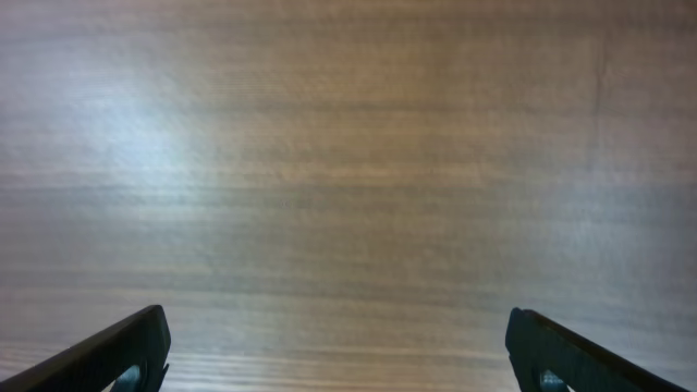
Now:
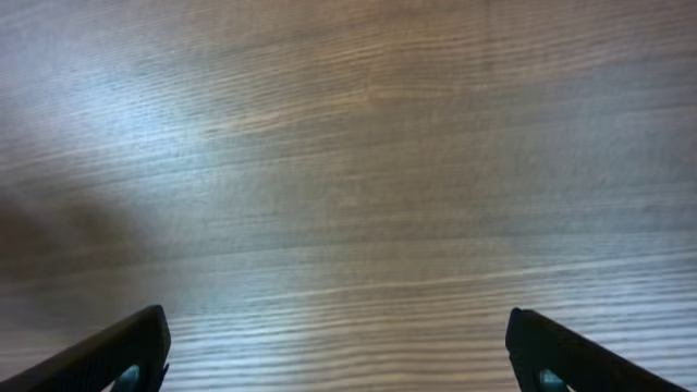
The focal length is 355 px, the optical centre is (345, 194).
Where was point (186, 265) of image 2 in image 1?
[261, 301]
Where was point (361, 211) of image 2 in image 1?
[452, 276]
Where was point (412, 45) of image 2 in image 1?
[526, 136]
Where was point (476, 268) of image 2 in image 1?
hidden
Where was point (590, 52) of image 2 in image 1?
[678, 172]
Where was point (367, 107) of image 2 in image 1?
[476, 181]
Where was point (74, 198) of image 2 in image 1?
[159, 214]
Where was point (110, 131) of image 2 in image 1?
[218, 155]
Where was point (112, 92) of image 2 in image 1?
[231, 120]
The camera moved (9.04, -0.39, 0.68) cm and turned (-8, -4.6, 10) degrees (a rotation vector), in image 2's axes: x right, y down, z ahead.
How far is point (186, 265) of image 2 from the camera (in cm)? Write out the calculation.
Same point in image 1: (261, 301)
Lens distortion: small
Corrected for the turn = (261, 301) rotated by (8, 4.6, -10) degrees = (307, 258)
Disparity in x = 307 - 186 = 121 px
Pixels from centre = 307 - 345 = -38 px
Depth = (focal length * move right - pixels from centre * move ahead) / disparity = (355 * 9.04 - (-38) * 0.68) / 121 = (3209.2 - (-25.84)) / 121 = 3235.04 / 121 = 26.7 cm
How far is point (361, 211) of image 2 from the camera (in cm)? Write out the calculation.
Same point in image 1: (452, 276)
Lens distortion: small
Corrected for the turn = (452, 276) rotated by (8, 4.6, -10) degrees = (490, 205)
Disparity in x = 490 - 361 = 129 px
Pixels from centre = 490 - 345 = 145 px
Depth = (focal length * move right - pixels from centre * move ahead) / disparity = (355 * 9.04 - 145 * 0.68) / 129 = (3209.2 - 98.6) / 129 = 3110.6 / 129 = 24.1 cm
